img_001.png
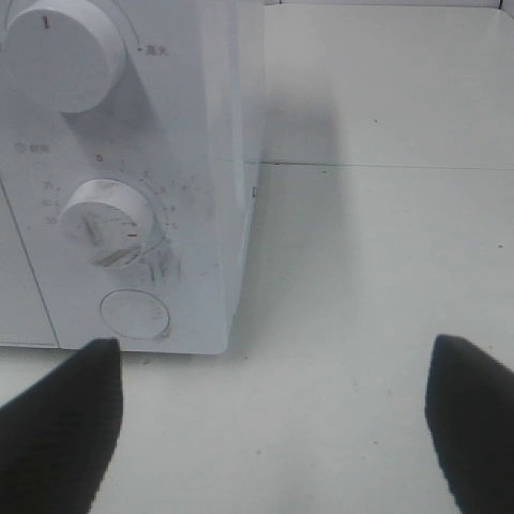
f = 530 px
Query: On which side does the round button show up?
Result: left
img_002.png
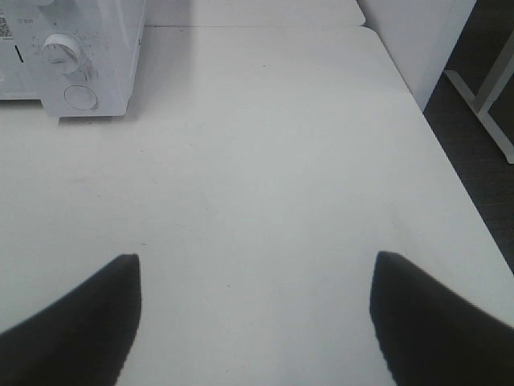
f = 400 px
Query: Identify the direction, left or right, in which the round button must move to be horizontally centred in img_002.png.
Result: right
